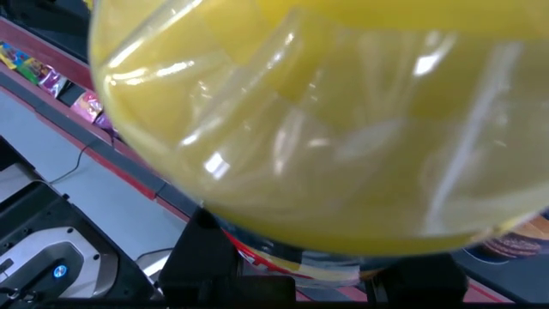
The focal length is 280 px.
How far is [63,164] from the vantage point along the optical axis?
1.334 m

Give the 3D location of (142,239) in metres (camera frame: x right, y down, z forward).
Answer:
(-0.541, 0.356, 1.179)

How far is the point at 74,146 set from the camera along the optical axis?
4.482 ft

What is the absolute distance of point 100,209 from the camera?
1.237 meters

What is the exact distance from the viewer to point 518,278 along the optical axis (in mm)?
258

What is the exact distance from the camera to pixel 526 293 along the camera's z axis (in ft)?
0.830

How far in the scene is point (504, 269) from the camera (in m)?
0.261

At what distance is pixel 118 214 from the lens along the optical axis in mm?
1222

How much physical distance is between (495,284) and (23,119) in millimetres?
1918

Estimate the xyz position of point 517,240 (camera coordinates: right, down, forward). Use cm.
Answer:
(19.2, 6.7, 21.8)

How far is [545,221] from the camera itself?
7.71 inches

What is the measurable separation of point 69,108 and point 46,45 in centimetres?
57.3

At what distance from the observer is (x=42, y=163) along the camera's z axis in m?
1.344

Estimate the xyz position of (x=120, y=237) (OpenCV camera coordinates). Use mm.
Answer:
(-641, 348, 1191)
